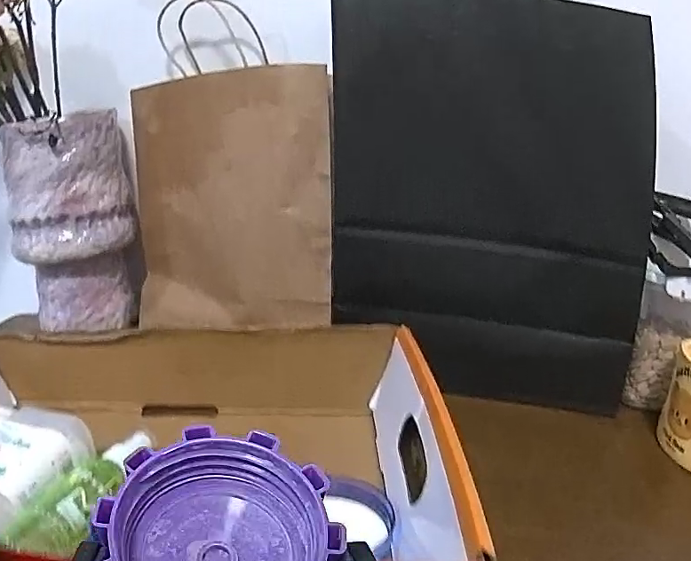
* **point (78, 426) compared to point (21, 487), nearer:** point (21, 487)
* **farther from lens, point (285, 550) or point (228, 206):** point (228, 206)
* **point (78, 426) to point (228, 206) straight line (metres):** 0.257
* **point (313, 29) distance from lens (metres):** 0.488
